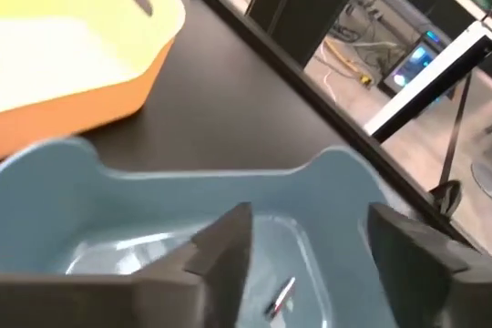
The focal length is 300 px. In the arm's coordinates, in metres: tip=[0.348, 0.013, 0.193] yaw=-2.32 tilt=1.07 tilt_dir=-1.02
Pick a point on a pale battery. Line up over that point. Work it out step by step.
Pale battery: at (281, 298)
Where the gripper would land: (185, 313)
Error right in the picture ≈ 0.084 m
Error up in the picture ≈ 0.018 m
Picture right, in the arm's axes = (cos(yaw), sin(yaw)) = (cos(-2.32), sin(-2.32)) = (-0.681, -0.732)
Picture up, in the arm's axes = (-sin(yaw), cos(yaw)) = (0.732, -0.681)
Move = error right × picture right + error up × picture up = 0.084 × (-0.681, -0.732) + 0.018 × (0.732, -0.681) = (-0.044, -0.074) m
New position = tip + move = (0.348, 0.013) + (-0.044, -0.074) = (0.304, -0.061) m
Distance to move = √((-0.044)² + (-0.074)²) = 0.086 m
Lined up before moving (within 0.02 m)? 0.086 ≥ 0.02, so no
